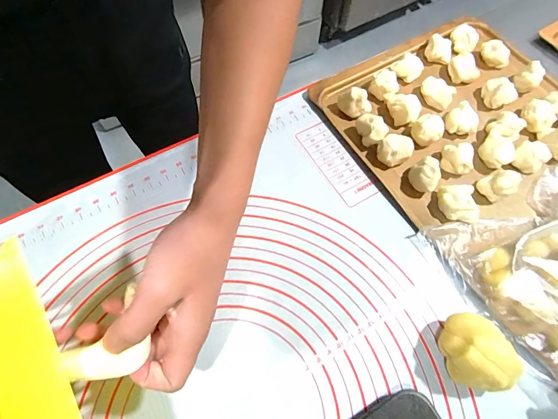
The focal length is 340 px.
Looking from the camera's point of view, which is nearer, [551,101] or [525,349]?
[525,349]

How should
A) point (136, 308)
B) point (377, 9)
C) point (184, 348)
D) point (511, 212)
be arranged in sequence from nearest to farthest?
point (136, 308), point (184, 348), point (511, 212), point (377, 9)

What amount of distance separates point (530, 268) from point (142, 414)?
36.8 cm

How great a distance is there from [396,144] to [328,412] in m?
0.283

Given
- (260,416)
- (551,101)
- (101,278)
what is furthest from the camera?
(551,101)

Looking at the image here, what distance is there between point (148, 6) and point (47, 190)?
0.352 meters

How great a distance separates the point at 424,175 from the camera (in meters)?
0.375

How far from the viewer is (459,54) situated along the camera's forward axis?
1.556 feet

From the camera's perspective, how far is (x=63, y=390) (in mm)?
210

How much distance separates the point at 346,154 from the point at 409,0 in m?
1.548

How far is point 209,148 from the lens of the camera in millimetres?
259

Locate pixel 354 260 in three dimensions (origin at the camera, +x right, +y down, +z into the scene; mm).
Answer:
(80, 54, 361)

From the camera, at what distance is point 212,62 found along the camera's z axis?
28.1 centimetres

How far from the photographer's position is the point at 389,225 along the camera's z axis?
37.9 centimetres

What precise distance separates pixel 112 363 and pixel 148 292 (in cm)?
5.8

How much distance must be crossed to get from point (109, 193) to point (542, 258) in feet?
1.457

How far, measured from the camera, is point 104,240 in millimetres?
354

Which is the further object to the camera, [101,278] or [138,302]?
[101,278]

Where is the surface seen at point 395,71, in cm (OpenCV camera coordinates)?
(15.6, -18.3, 45.7)

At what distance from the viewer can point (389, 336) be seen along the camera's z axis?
0.328 meters

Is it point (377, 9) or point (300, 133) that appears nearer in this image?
point (300, 133)

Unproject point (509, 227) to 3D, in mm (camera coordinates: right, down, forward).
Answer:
(247, 19, 366)

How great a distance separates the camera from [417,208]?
38.3cm
